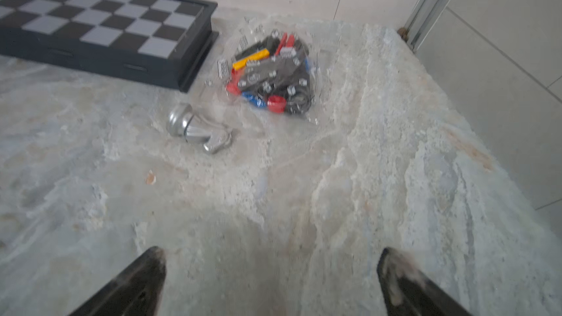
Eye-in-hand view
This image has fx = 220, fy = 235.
<question>To line the hand up with the chessboard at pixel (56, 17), how far left or right, and how far up or down in cm?</question>
<answer>21.0 centimeters to the left; 8.7 centimeters up</answer>
<question>tcp to the chessboard along the approach axis, how far
I need it in cm.</question>
<answer>about 19.1 centimeters</answer>
